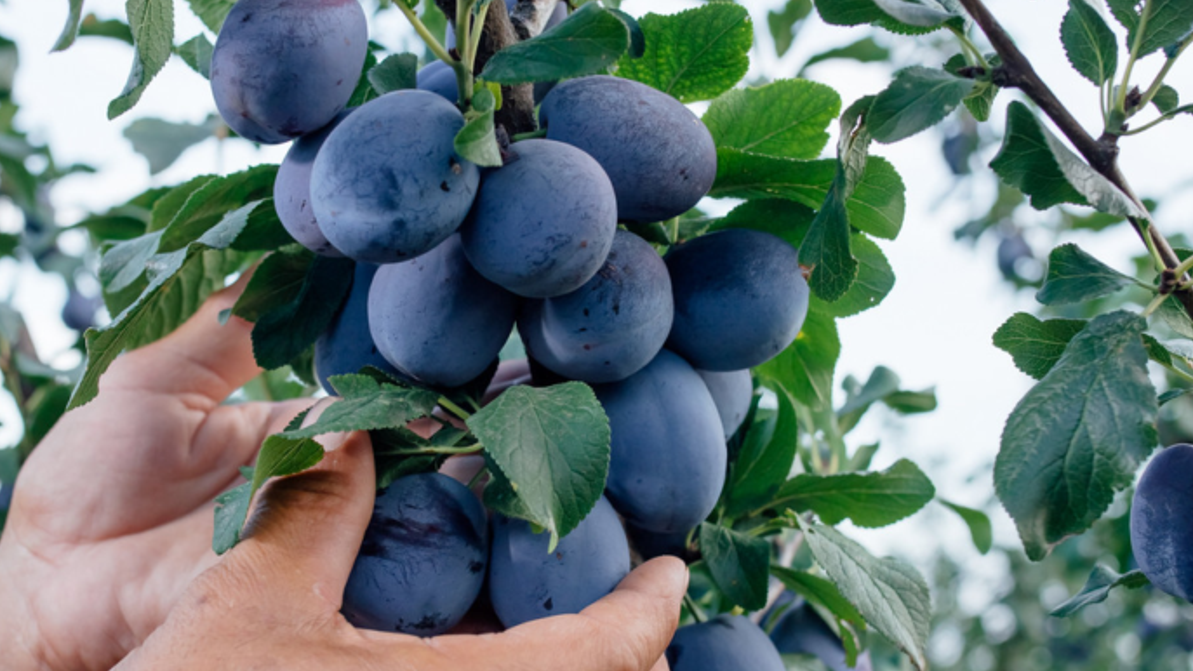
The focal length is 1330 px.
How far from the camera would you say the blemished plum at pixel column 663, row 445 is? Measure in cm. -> The depth is 34.6 centimeters.
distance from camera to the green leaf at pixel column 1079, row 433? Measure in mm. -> Estimated at 309 millimeters.
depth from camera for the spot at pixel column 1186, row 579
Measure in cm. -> Close to 33.2 centimeters.
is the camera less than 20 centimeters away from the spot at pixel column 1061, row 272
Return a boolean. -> false
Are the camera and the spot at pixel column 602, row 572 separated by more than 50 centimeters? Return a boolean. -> false
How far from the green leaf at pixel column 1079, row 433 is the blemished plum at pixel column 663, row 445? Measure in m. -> My estimate is 0.101 meters.
